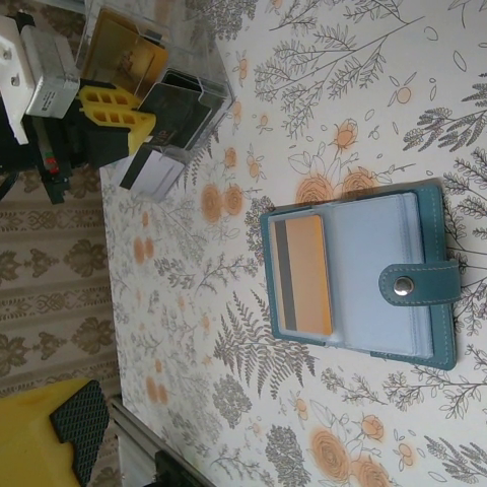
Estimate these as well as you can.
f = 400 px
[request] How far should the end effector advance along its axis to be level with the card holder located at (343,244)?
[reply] roughly 16.7 centimetres
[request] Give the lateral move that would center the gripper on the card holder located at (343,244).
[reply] 3.3 centimetres right
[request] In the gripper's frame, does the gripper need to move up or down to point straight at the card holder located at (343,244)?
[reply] down
